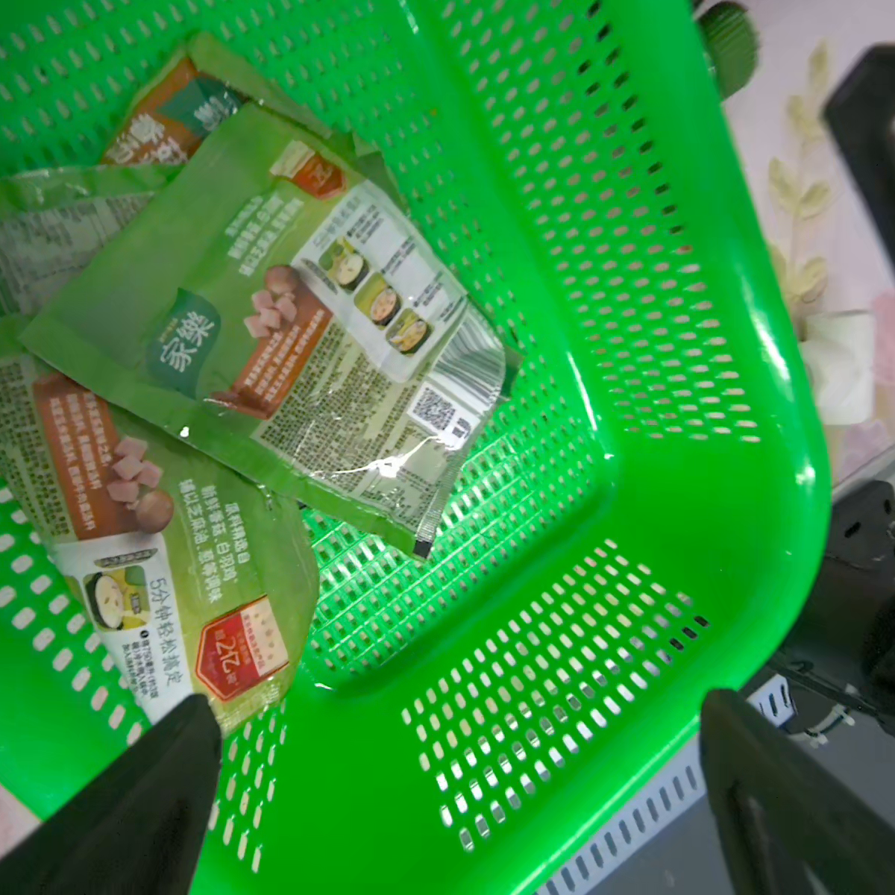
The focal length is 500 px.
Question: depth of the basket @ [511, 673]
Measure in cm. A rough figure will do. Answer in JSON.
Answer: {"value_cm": 23}

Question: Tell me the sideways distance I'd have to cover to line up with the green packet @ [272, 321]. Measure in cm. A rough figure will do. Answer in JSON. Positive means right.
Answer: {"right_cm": -6}

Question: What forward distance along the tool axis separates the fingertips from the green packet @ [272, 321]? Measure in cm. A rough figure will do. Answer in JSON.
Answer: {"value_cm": 11}

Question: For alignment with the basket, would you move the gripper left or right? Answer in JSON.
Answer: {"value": "right"}

